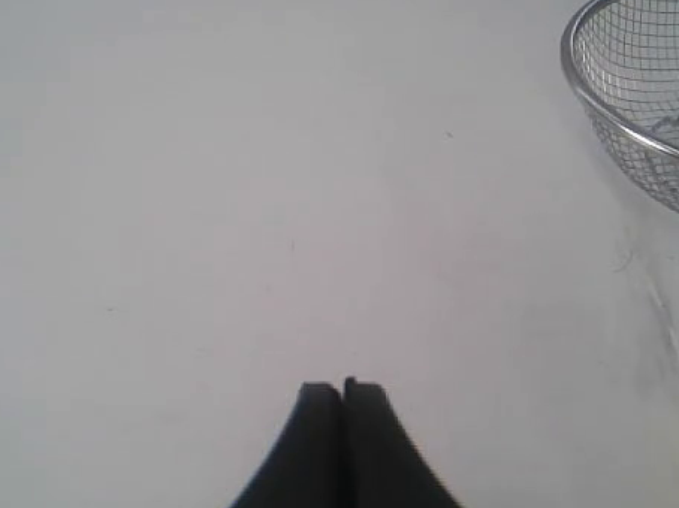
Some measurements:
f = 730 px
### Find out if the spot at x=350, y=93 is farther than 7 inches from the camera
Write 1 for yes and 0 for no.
1

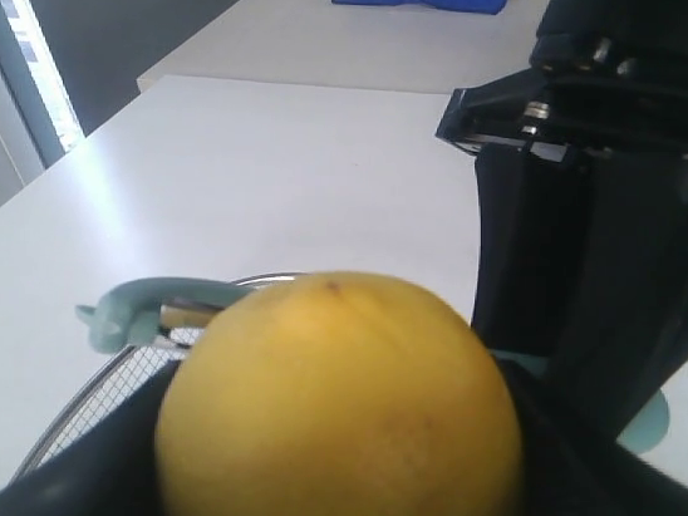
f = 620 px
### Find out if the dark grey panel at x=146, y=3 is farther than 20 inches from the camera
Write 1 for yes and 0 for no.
1

